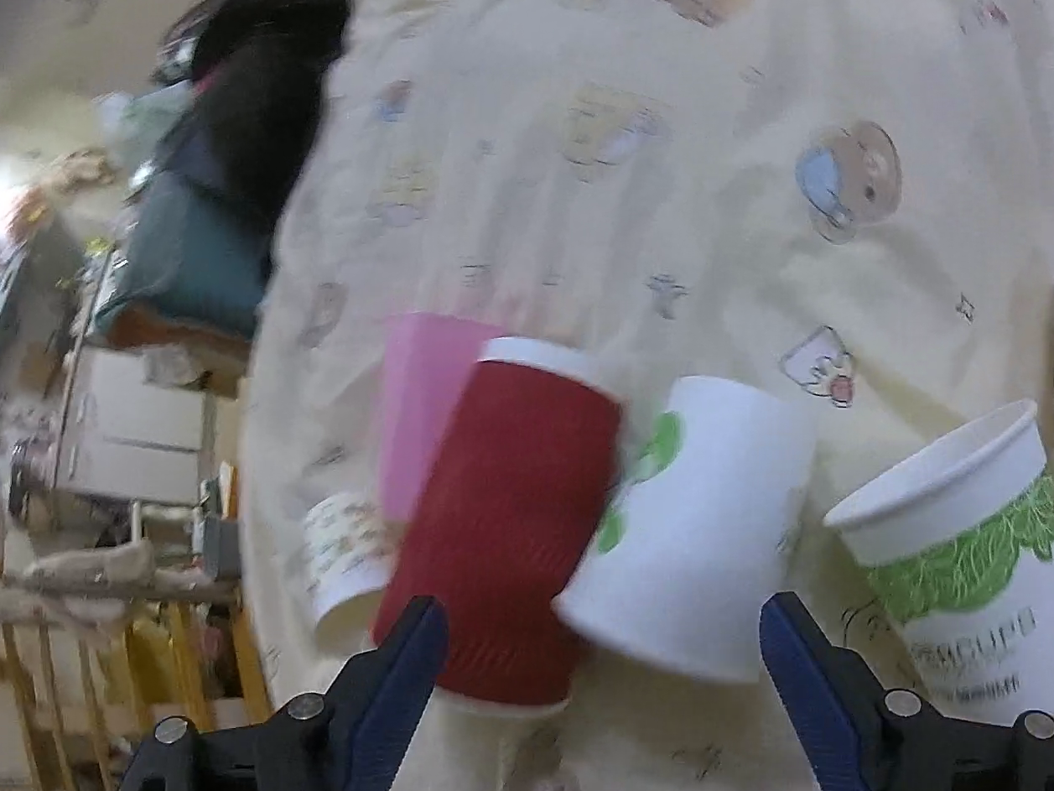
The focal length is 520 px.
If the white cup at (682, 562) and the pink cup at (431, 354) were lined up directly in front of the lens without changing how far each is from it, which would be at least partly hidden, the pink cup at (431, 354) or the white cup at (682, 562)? the pink cup
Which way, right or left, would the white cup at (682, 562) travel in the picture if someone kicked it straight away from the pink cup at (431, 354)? right
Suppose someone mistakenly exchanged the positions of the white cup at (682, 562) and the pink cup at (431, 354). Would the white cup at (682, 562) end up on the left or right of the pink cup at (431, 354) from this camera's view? left
